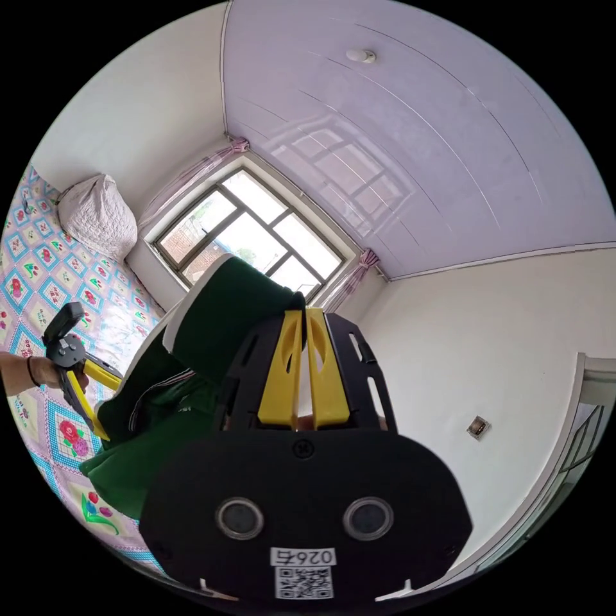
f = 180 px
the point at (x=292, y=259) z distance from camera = 2.59m
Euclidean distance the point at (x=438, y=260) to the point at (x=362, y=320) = 1.24m
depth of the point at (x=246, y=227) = 2.39m
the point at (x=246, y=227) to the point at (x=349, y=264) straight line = 1.58m
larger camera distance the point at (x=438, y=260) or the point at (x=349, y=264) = the point at (x=349, y=264)
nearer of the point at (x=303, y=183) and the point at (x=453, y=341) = the point at (x=453, y=341)
